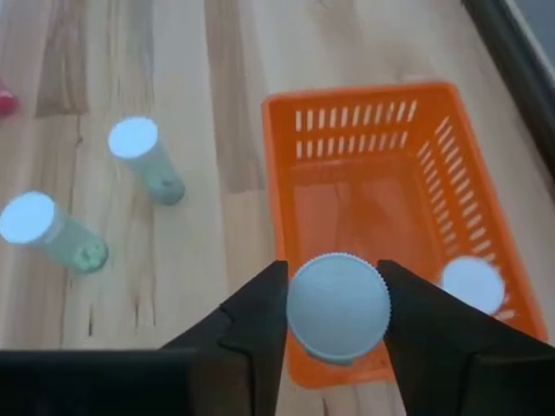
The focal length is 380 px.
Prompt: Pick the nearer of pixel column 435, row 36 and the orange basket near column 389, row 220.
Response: the orange basket near column 389, row 220

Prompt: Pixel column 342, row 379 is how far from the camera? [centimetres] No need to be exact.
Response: 16 cm

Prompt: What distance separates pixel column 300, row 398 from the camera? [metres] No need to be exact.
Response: 0.20 m

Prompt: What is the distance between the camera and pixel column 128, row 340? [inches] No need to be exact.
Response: 9 in

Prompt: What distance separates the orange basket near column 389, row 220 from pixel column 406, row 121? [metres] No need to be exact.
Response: 0.06 m

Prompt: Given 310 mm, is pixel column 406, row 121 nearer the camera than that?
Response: yes

